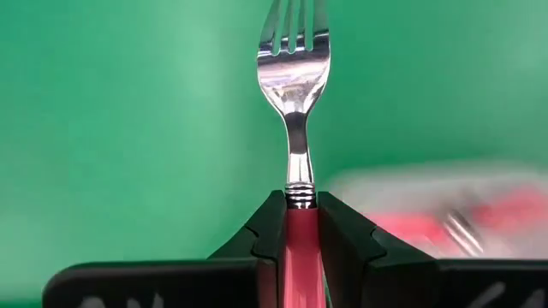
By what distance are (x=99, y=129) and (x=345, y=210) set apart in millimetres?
226

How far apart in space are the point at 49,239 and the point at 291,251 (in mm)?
281

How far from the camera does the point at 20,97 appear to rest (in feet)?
0.733

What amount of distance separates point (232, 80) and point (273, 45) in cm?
11.1

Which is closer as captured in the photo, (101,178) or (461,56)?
(461,56)

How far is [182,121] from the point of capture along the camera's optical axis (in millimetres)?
228

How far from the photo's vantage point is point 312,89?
0.356 feet

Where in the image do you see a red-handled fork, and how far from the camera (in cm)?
(294, 102), 11.0 cm

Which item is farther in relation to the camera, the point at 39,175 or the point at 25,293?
the point at 25,293

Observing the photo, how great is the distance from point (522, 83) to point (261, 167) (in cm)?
22.0

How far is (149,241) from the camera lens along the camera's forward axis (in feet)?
0.865

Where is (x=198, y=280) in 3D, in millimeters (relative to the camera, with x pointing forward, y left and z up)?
(35, 10, -16)

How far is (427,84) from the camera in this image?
218 mm

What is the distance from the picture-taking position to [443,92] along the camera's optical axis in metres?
0.220

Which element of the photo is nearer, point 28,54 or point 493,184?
point 28,54

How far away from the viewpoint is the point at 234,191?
9.72 inches

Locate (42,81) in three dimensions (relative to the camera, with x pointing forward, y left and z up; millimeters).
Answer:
(219, 187, 60)

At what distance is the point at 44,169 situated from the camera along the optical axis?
0.242m
